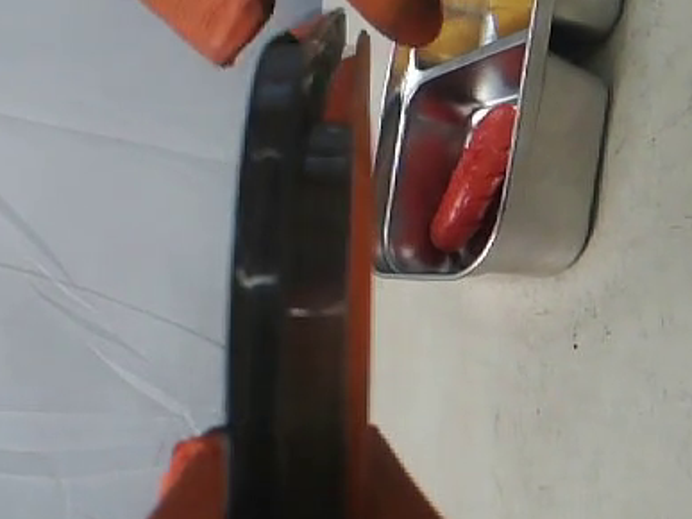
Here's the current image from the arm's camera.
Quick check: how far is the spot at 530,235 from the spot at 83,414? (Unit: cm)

47 cm

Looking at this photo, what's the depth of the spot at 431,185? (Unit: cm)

I'd estimate 57 cm.

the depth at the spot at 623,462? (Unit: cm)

Roughly 41 cm.

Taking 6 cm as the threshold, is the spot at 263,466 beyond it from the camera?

Yes.

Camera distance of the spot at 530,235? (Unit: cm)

Close to 44 cm.

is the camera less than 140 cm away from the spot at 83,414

Yes.

